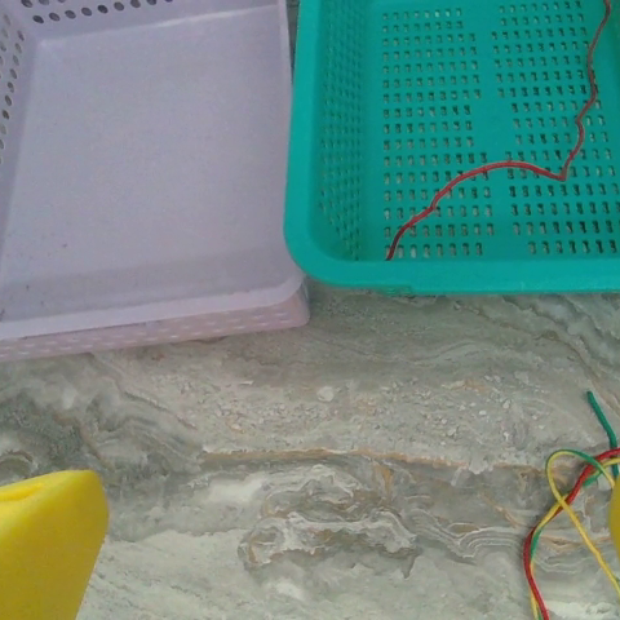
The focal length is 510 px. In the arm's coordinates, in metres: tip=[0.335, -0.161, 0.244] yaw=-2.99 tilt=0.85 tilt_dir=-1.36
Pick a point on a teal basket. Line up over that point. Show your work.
Teal basket: at (417, 91)
Spot straight below the gripper: (383, 519)
Gap right in the picture ≈ 0.036 m
Gap up in the picture ≈ 0.317 m
Picture right, in the arm's axes = (cos(yaw), sin(yaw)) = (cos(-2.99), sin(-2.99)) = (-0.989, -0.151)
Picture up, in the arm's axes = (-sin(yaw), cos(yaw)) = (0.151, -0.989)
Move = gap right × picture right + gap up × picture up = 0.036 × (-0.989, -0.151) + 0.317 × (0.151, -0.989) = (0.012, -0.319) m
New position = tip + move = (0.335, -0.161) + (0.012, -0.319) = (0.347, -0.480) m
Length of the move = √(0.012² + (-0.319)²) = 0.319 m
Lined up to begin with (within 0.02 m)? 0.319 ≥ 0.02, so no
